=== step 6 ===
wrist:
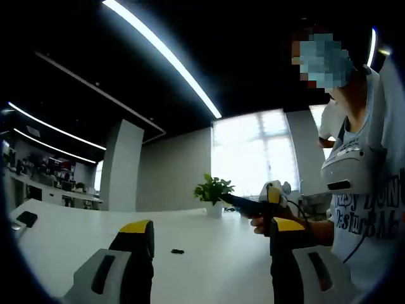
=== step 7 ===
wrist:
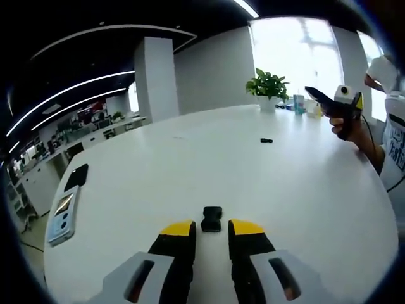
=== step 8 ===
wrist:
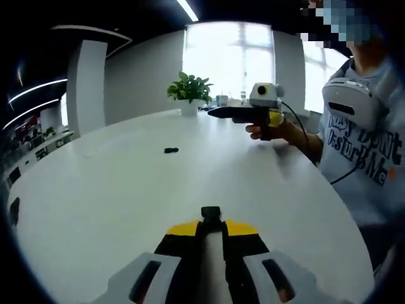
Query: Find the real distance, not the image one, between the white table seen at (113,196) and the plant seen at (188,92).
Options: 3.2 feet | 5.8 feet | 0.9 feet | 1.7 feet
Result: 3.2 feet
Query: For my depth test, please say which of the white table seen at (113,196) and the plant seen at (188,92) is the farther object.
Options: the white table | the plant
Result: the plant
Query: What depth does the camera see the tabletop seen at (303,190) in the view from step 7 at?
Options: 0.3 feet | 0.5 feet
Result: 0.5 feet
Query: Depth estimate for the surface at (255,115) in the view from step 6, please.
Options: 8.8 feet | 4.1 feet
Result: 8.8 feet
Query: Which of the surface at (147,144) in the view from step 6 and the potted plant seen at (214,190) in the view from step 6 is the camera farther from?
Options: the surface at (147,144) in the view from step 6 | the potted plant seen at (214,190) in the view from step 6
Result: the surface at (147,144) in the view from step 6
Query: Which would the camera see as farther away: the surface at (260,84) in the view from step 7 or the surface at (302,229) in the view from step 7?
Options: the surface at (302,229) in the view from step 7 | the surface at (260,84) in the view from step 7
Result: the surface at (260,84) in the view from step 7
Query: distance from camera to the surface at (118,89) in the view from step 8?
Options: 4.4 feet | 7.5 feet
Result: 7.5 feet
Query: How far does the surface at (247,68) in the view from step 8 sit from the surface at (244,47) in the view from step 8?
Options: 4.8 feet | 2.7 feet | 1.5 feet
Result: 1.5 feet
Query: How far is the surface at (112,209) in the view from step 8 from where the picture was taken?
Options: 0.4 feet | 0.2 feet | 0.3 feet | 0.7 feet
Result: 0.4 feet
